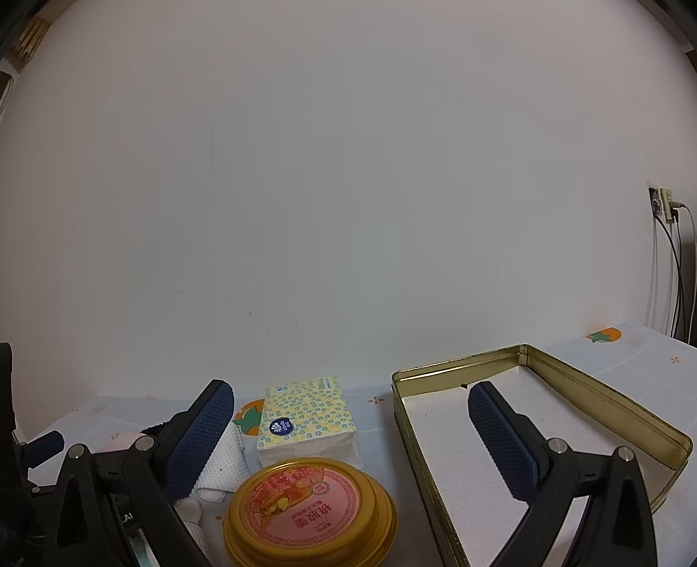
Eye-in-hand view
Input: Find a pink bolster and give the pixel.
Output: I don't see the pink bolster anywhere in the frame.
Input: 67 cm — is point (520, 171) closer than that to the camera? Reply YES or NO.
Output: YES
